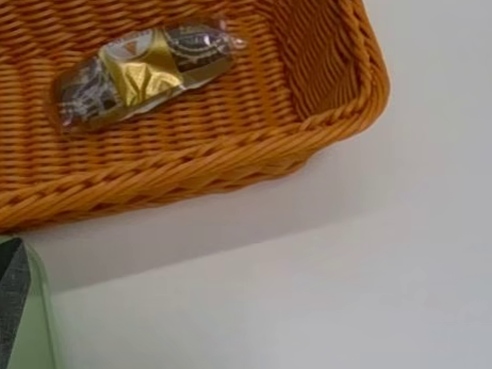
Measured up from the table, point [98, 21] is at 2.5 cm.
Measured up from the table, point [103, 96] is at 3.7 cm.
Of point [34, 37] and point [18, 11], point [34, 37] is lower.
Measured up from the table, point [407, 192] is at 0.0 cm.
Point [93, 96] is 4.0 cm above the table.
